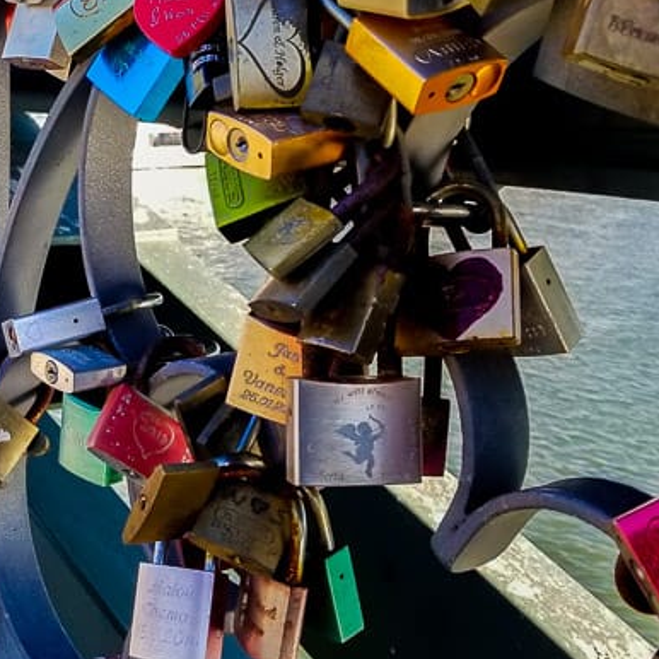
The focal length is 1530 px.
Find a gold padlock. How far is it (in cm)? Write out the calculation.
Pixel: (425, 62)
Opposite edges: (345, 38), (501, 84)
Size in pixels = √((501 − 345)² + (84 − 38)²) = 163 px
True size ≈ 4.9 cm
Depth = focal length × true size ÷ size in pixels = 1530 × 4.9 ÷ 163 = 46.0 cm
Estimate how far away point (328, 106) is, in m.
0.488
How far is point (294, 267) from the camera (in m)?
0.507
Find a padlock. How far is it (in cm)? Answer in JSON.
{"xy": [642, 11], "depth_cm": 40.9}
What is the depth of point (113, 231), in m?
0.679
